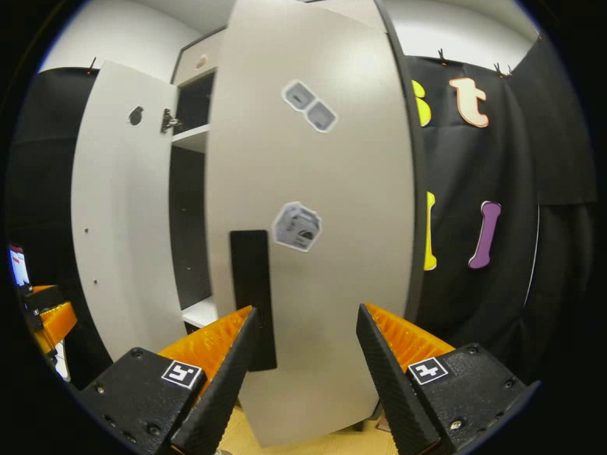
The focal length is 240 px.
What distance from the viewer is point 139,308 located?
0.366 m

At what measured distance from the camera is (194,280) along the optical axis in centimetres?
53.0

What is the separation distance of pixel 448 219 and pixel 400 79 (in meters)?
0.664

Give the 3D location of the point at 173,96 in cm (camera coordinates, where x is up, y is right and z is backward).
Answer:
(35.2, -30.6, -40.0)

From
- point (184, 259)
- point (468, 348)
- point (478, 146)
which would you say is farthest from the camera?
point (478, 146)

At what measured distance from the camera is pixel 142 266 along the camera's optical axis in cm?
38.8

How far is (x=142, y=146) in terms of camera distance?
0.365 m

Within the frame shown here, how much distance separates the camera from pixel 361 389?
1.021 ft

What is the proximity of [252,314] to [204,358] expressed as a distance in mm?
60

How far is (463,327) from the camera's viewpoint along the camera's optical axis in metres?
0.747

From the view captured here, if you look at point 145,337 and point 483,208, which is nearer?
point 145,337

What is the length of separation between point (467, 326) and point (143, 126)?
134.4 cm

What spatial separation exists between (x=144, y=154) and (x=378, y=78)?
0.456 metres

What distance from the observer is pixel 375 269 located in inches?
11.50

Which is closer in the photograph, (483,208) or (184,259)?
(184,259)

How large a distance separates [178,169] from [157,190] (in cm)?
8.5

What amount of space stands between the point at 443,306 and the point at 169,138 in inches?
43.83

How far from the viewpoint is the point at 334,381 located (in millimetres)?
315

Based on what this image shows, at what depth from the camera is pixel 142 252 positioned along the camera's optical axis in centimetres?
39.0

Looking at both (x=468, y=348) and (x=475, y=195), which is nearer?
(x=468, y=348)

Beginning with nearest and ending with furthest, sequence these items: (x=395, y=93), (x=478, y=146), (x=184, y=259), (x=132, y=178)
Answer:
1. (x=395, y=93)
2. (x=132, y=178)
3. (x=184, y=259)
4. (x=478, y=146)

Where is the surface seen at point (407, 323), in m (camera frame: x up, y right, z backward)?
(-0.063, 0.060, -0.115)

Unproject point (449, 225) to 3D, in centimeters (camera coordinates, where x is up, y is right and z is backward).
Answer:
(0.9, 54.1, -74.9)
